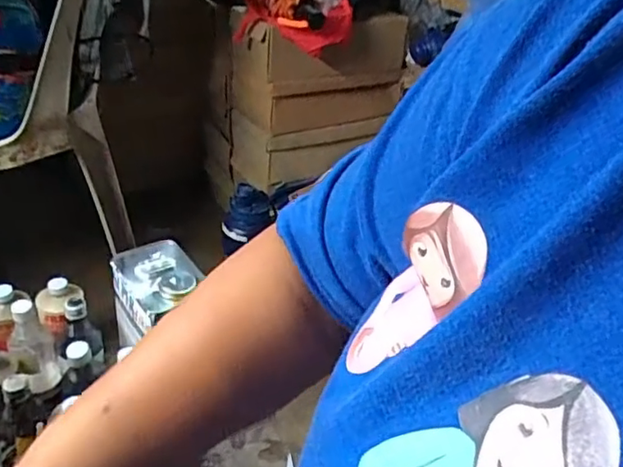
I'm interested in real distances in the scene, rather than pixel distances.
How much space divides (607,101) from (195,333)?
0.228m

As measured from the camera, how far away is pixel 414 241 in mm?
226

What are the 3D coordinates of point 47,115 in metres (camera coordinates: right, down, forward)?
(-0.394, -0.177, 0.884)

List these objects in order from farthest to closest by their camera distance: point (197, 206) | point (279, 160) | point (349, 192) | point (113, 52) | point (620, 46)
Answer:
point (197, 206) > point (279, 160) > point (113, 52) > point (349, 192) > point (620, 46)

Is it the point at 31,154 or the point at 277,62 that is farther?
the point at 277,62

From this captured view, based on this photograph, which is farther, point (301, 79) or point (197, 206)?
point (197, 206)

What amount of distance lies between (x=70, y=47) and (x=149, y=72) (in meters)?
0.308

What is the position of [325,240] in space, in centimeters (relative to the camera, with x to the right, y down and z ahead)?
(0.7, 0.4, 31.4)

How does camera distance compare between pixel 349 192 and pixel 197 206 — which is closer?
pixel 349 192

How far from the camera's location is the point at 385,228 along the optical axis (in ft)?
0.896

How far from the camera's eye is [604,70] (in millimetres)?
181

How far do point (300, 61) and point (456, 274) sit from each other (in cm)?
92.8

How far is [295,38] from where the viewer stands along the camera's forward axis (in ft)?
3.409

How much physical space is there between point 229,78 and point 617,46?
97.3cm

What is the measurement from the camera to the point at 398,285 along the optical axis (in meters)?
0.264

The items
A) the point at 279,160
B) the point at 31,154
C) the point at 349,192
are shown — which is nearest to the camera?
the point at 349,192

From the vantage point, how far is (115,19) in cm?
95.6

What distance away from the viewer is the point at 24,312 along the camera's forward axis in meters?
0.882

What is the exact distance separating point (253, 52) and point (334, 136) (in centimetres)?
24.6

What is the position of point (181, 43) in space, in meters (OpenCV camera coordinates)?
(-0.253, -0.371, 1.150)

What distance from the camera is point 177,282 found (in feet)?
2.920

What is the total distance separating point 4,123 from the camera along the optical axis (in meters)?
0.836

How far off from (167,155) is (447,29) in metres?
0.675
